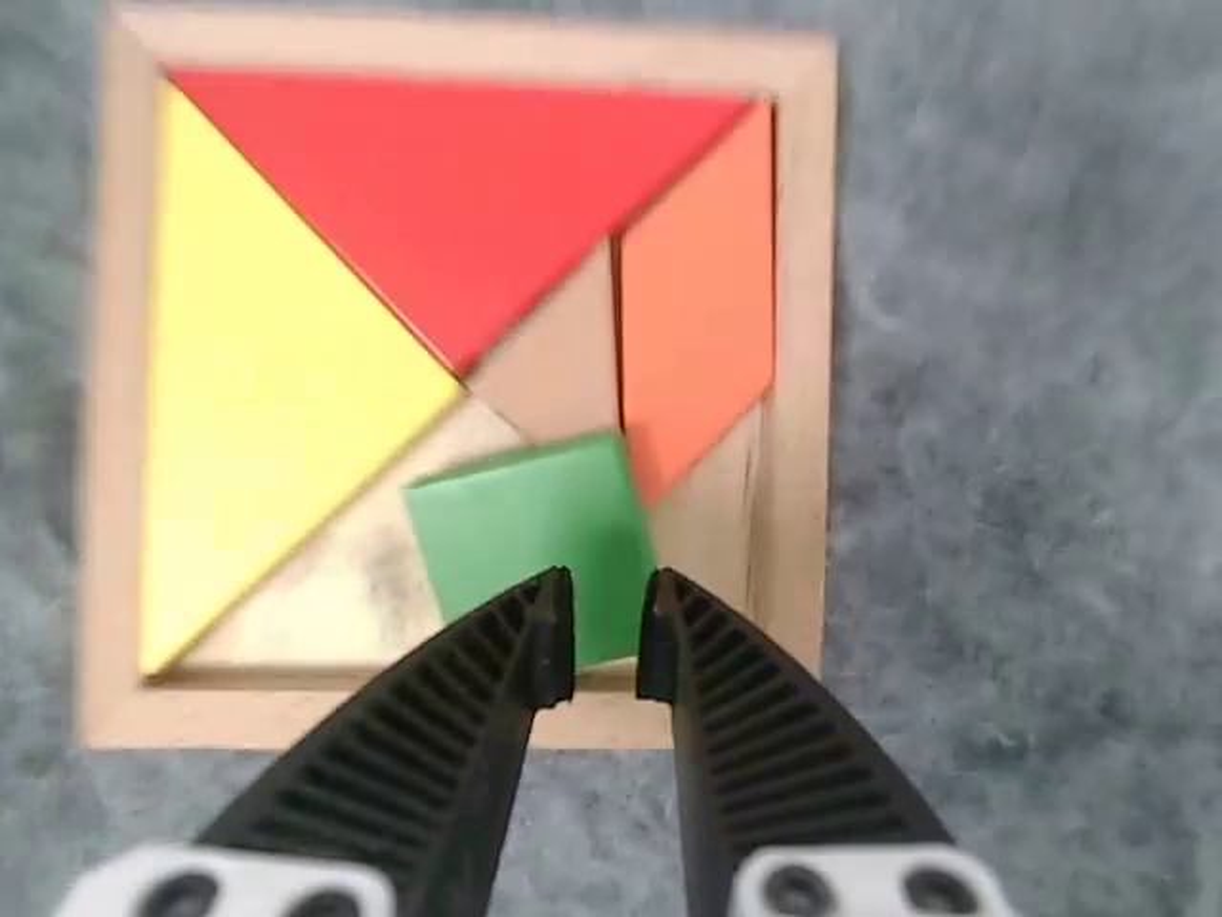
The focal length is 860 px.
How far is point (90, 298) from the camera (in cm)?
15.9
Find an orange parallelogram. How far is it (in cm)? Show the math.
Pixel: (697, 316)
Edge pixels: (619, 301), (774, 301)
Span in pixels = 774 - 619 = 155 px
Real span ≈ 2.7 cm
Distance = focal length × real span / span in pixels = 860 × 2.7 / 155 = 15.0 cm
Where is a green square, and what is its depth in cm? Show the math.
Pixel: (527, 537)
Edge pixels: (433, 592), (647, 532)
Span in pixels = √((647 - 433)² + (592 - 532)²) = 222 px
Real span ≈ 3.7 cm
Distance = focal length × real span / span in pixels = 860 × 3.7 / 222 = 14.3 cm
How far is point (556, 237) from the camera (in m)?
0.152
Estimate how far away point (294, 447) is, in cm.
15.0
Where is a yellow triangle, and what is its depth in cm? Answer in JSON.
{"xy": [256, 375], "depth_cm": 15.1}
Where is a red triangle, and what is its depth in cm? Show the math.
Pixel: (468, 182)
Edge pixels: (452, 369), (464, 81)
Span in pixels = √((464 - 452)² + (369 - 81)²) = 288 px
Real span ≈ 5.1 cm
Distance = focal length × real span / span in pixels = 860 × 5.1 / 288 = 15.2 cm
